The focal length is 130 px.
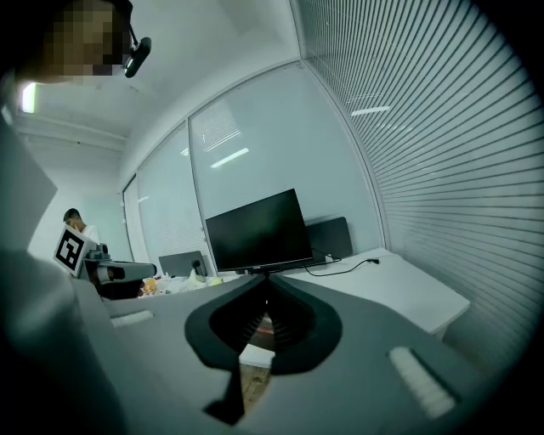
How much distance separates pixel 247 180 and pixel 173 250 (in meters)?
1.053

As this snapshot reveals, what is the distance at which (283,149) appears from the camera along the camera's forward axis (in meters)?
0.760

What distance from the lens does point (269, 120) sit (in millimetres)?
772

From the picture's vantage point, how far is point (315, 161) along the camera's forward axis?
0.712 m

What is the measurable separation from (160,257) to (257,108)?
1754mm

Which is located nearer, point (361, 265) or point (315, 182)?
point (361, 265)

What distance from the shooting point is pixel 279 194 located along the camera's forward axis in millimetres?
616

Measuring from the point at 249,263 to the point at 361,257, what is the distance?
24.46 inches

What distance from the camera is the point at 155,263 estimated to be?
1.253 meters

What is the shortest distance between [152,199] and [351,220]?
1.941 meters

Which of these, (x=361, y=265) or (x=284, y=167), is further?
(x=284, y=167)

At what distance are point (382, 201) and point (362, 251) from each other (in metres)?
0.312

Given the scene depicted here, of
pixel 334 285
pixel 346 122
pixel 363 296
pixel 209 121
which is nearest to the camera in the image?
pixel 363 296

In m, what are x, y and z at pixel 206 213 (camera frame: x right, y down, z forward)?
(-0.505, -0.011, 0.950)

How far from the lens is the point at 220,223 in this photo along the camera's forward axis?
0.736 m

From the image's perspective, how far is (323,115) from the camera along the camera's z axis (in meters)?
0.674

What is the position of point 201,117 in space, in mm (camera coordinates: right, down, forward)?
(-642, -905, 938)

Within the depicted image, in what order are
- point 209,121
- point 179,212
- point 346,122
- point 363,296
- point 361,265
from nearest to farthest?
1. point 363,296
2. point 361,265
3. point 346,122
4. point 209,121
5. point 179,212

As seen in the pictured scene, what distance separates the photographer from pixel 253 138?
80.9 centimetres

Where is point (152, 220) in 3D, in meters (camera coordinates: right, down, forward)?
(-1.409, 0.064, 1.208)

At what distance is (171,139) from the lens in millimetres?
1063

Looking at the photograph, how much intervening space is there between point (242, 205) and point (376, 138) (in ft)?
2.787
